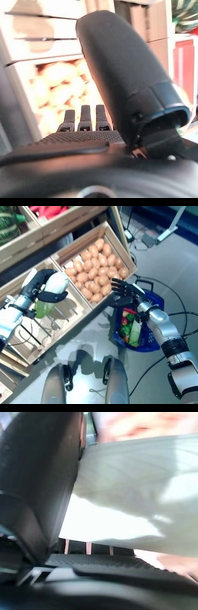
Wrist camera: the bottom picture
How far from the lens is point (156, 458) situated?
90 millimetres

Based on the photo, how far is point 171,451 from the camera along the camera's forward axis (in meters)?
0.090

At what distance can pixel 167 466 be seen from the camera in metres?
0.089

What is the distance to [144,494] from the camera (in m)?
0.089

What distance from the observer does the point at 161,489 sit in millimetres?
89

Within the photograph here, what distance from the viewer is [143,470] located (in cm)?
9.0

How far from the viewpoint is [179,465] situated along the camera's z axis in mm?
89

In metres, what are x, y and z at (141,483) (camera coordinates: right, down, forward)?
(0.025, -0.016, 0.090)

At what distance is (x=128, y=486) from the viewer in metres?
0.090

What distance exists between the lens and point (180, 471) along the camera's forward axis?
89 mm
